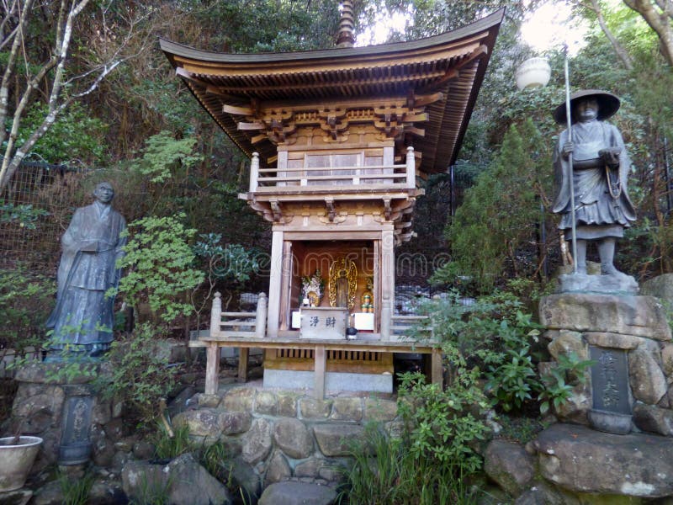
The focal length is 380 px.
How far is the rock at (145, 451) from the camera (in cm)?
576.6
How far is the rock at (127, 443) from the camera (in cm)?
588.3
